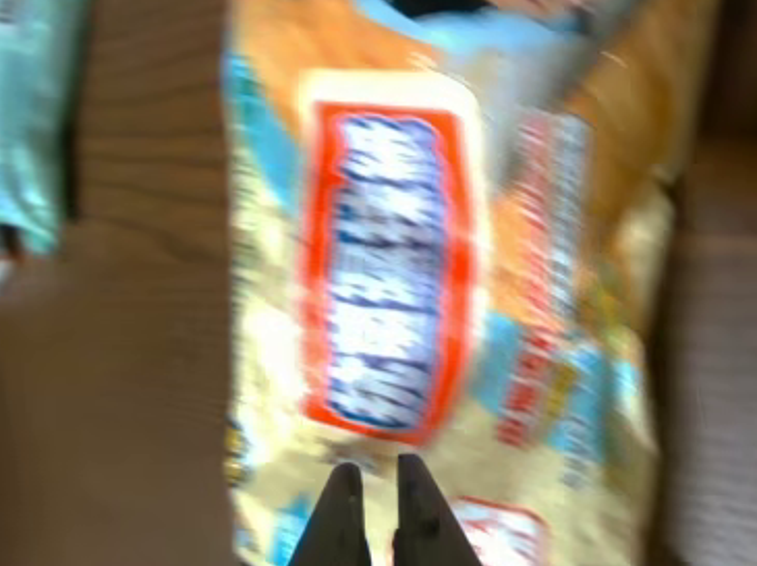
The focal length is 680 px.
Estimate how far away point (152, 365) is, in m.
0.27
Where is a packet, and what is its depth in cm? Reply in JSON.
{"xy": [469, 36], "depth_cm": 13.4}
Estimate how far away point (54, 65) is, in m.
0.28
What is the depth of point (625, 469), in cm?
14.4
